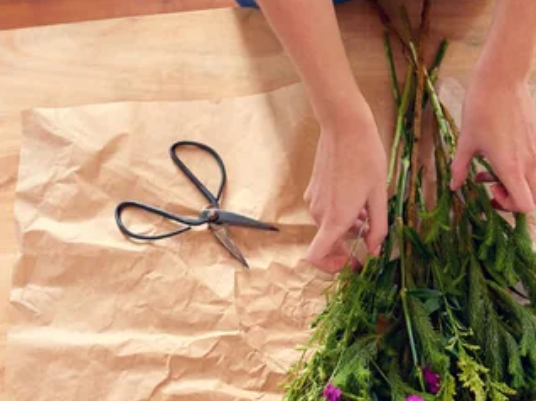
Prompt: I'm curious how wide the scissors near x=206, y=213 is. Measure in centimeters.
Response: 9.3 centimeters

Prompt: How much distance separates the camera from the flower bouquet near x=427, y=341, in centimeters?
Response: 129.3 centimeters

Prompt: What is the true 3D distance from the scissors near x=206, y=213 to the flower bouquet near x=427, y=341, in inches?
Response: 11.7 inches

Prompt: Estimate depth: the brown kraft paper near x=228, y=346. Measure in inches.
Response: 54.0 inches

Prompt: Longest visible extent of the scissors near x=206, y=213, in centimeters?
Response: 16.7 centimeters

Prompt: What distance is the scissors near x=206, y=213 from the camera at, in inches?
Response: 55.7 inches

